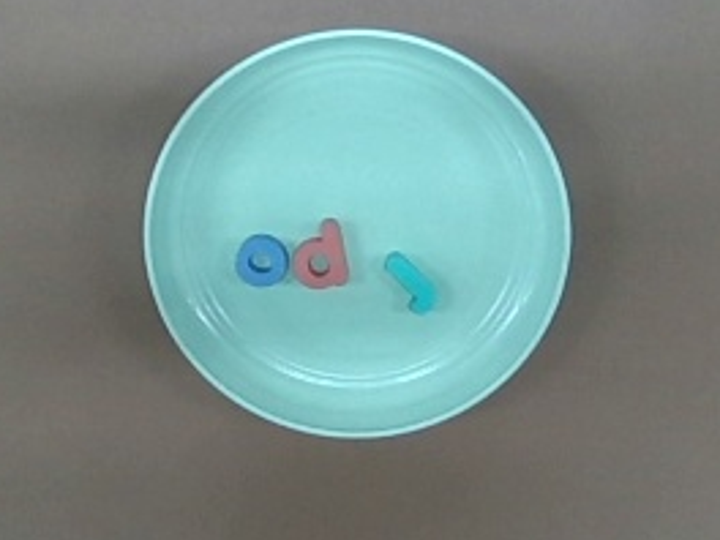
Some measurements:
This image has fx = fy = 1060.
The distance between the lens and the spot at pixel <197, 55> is 49.0cm.
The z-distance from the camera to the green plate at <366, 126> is 49.7cm.
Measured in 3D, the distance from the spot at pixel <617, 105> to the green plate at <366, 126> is 11.9cm.
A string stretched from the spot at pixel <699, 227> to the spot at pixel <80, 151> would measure 30.2cm.
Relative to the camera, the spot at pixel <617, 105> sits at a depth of 50.0cm.
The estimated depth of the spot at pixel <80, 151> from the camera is 50.3cm.
